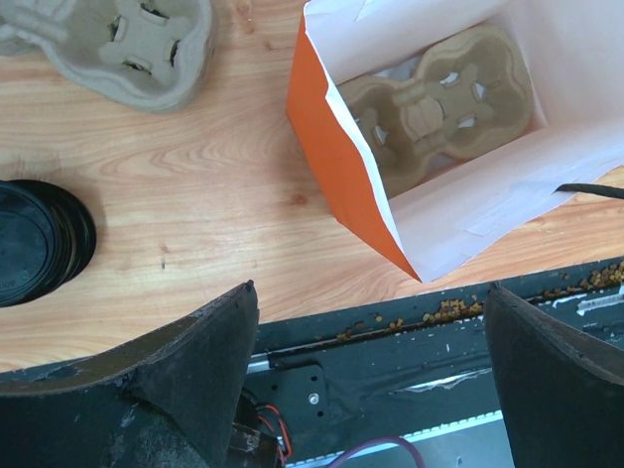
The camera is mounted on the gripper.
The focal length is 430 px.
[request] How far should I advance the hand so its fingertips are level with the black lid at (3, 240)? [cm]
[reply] Approx. 11.2 cm.
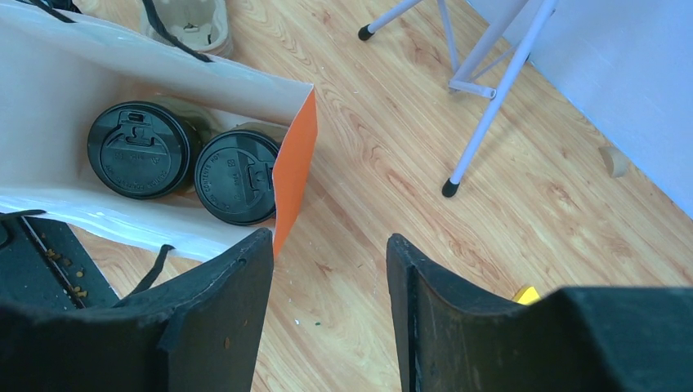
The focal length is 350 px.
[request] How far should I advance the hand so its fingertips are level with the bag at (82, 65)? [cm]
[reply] Approx. 18.3 cm.
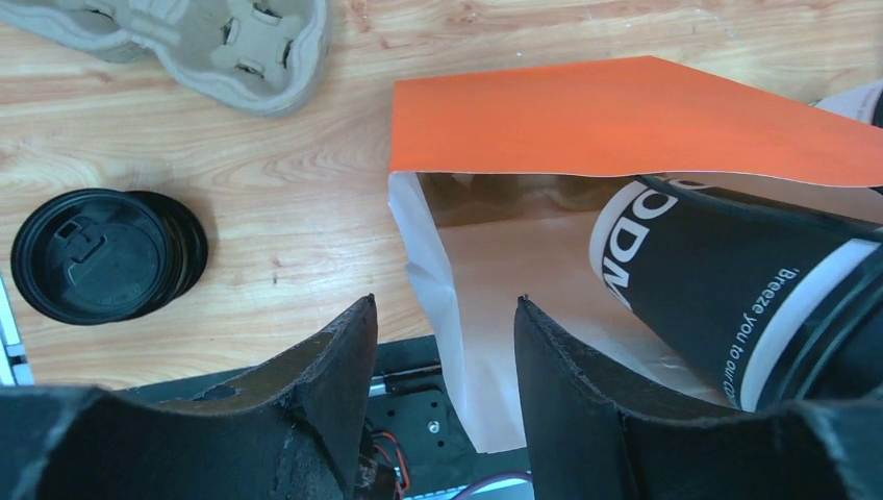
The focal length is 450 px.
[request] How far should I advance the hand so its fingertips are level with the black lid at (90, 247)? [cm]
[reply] Approx. 11.5 cm.
